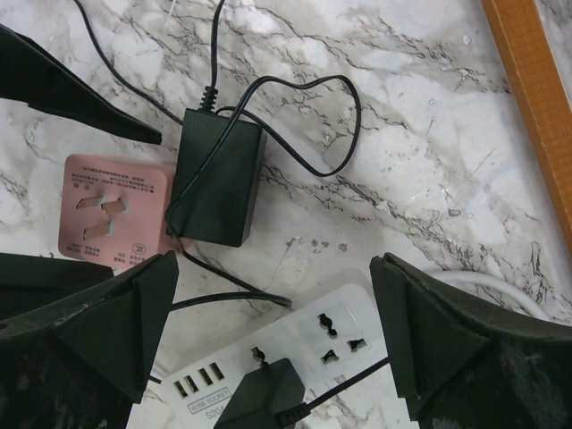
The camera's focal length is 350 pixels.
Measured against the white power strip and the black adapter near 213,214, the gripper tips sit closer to the black adapter.
